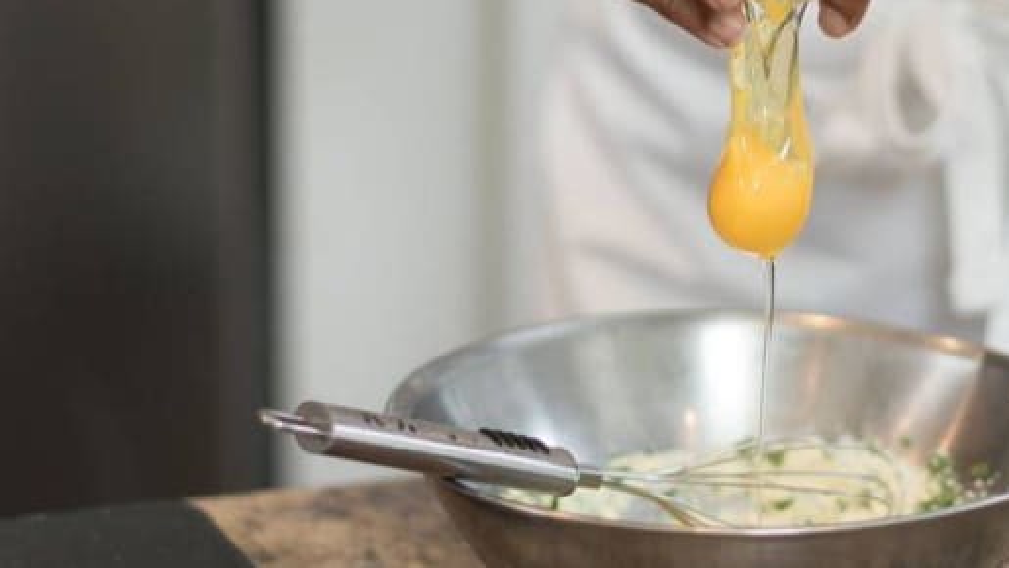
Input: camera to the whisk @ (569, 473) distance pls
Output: 1.28 meters.
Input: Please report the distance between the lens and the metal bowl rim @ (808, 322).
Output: 1.43 meters.
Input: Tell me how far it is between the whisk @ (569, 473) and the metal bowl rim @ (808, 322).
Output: 0.17 meters.
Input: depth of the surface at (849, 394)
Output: 1.42 meters.
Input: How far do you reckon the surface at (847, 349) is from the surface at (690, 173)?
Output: 0.34 meters.
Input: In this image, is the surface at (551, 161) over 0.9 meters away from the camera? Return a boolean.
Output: True
